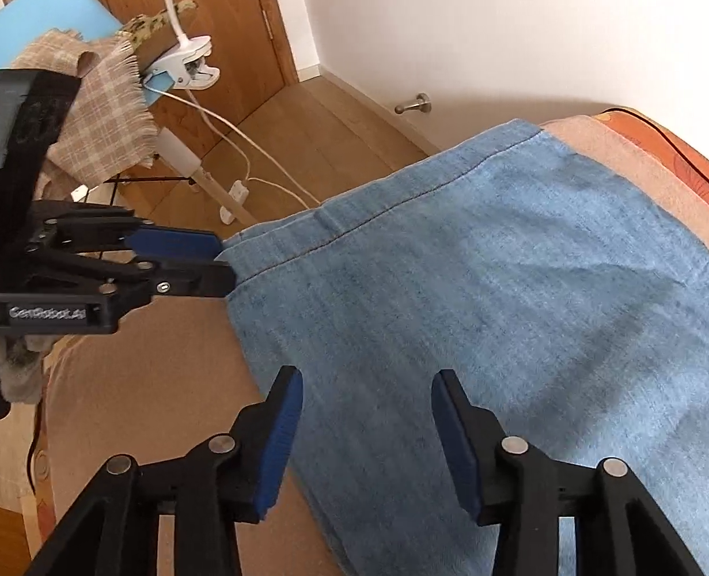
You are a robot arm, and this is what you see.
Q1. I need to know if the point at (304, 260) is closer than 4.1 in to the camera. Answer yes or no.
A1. No

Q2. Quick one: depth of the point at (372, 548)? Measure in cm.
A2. Approx. 10.2 cm

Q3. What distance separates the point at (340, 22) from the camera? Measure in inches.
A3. Approx. 34.4 in

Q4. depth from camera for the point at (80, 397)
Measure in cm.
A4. Approx. 16.8 cm

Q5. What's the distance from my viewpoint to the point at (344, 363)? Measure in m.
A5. Approx. 0.143 m

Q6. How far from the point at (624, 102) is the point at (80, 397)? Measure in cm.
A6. Approx. 57.8 cm

